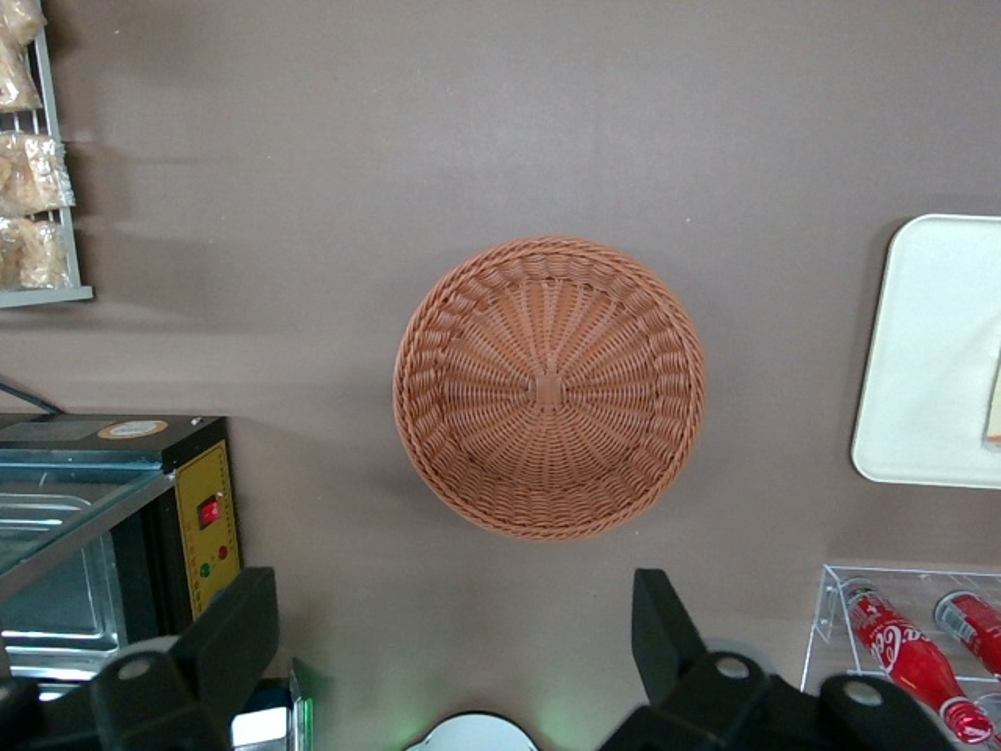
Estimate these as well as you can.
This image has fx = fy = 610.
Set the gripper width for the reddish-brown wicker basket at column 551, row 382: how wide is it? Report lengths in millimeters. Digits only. 290
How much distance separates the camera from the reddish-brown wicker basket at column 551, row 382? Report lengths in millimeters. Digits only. 613
